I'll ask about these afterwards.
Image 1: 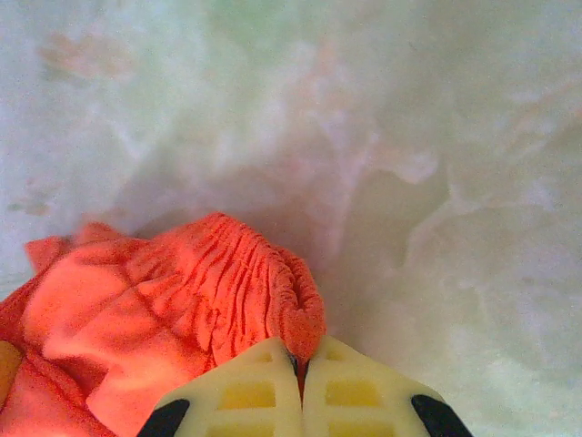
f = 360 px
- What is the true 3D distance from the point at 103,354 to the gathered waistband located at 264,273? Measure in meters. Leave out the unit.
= 0.080
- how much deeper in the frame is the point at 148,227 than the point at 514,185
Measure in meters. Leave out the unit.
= 0.123
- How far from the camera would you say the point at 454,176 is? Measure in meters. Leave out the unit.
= 0.104
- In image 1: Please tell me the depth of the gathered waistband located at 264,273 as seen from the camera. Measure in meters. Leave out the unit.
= 0.140
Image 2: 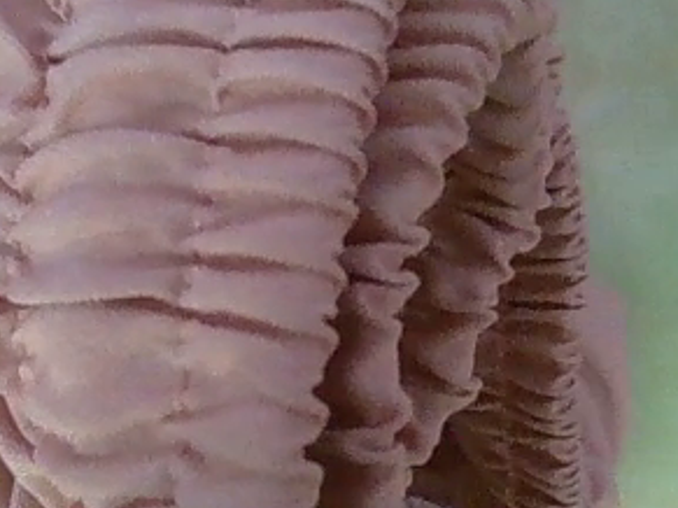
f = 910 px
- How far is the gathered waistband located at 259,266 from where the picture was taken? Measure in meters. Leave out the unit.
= 0.071
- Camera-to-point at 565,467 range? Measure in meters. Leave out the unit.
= 0.143
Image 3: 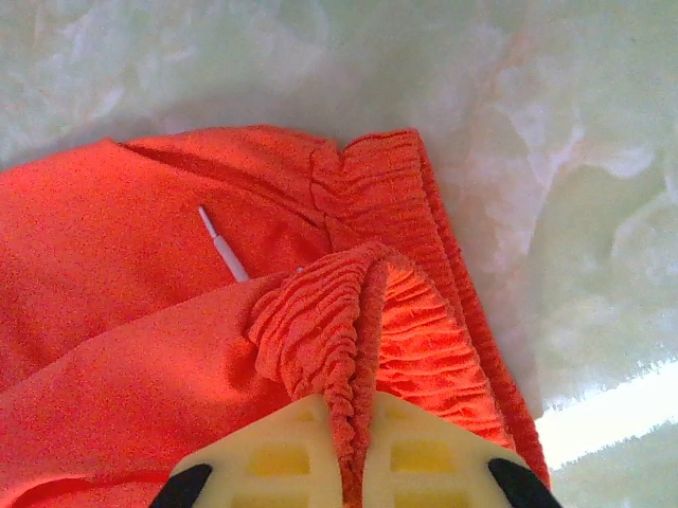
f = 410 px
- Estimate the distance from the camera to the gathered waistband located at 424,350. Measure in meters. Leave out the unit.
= 0.137
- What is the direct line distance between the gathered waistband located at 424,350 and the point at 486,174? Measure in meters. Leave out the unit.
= 0.066
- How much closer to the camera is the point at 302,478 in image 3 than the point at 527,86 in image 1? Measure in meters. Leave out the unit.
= 0.028
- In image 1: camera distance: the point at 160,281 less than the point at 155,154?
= Yes.
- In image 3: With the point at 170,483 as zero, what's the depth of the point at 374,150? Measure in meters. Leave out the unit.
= 0.096
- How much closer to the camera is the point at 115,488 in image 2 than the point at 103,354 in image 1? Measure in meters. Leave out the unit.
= 0.080
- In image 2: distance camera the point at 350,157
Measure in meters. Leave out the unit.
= 0.072
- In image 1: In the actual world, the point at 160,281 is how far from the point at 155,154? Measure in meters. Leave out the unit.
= 0.077
